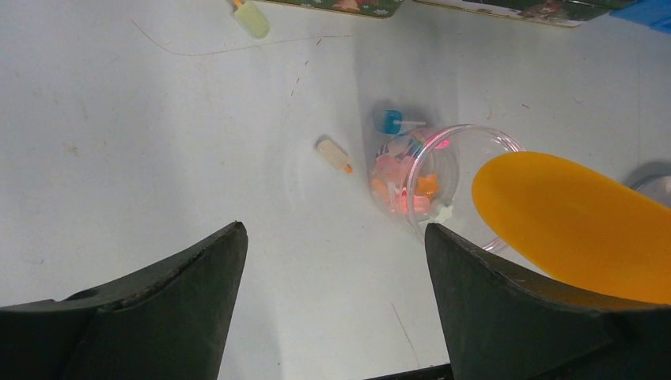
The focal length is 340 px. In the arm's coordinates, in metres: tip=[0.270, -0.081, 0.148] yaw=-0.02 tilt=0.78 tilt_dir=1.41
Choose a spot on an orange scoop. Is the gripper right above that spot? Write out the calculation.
Orange scoop: at (581, 225)
Spot straight below the gripper: (311, 192)
Gap right in the picture: about 0.133 m
Gap up in the picture: about -0.004 m
Picture right, in the arm's axes = (cos(yaw), sin(yaw)) = (cos(-0.02), sin(-0.02)) = (1.000, -0.020)
Picture up, in the arm's axes = (-sin(yaw), cos(yaw)) = (0.020, 1.000)
Move = gap right * picture right + gap up * picture up = 0.133 * (1.000, -0.020) + (-0.004) * (0.020, 1.000) = (0.133, -0.007) m
New position = tip + move = (0.270, -0.081) + (0.133, -0.007) = (0.403, -0.088) m
Distance to move = sqrt(0.133^2 + (-0.007)^2) = 0.133 m
Lined up (within 0.02 m)? 0.133 >= 0.02, so no
